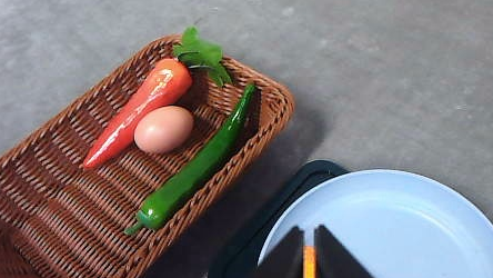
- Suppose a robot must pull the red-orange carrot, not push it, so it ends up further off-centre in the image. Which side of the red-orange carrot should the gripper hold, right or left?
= left
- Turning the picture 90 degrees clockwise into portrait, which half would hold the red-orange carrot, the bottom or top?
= top
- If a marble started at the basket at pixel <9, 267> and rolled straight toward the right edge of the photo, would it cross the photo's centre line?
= yes
